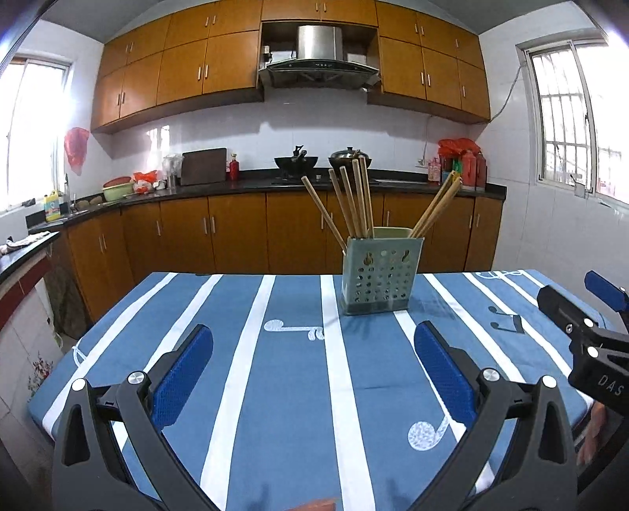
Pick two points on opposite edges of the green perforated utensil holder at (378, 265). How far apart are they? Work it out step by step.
Actual size ≈ 15.6 cm
Opposite edges: (379, 311), (384, 227)
Size in pixels = √((384 − 379)² + (311 − 227)²) = 84 px
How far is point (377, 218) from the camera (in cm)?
156.8
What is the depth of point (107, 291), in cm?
120.1
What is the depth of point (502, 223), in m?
1.631
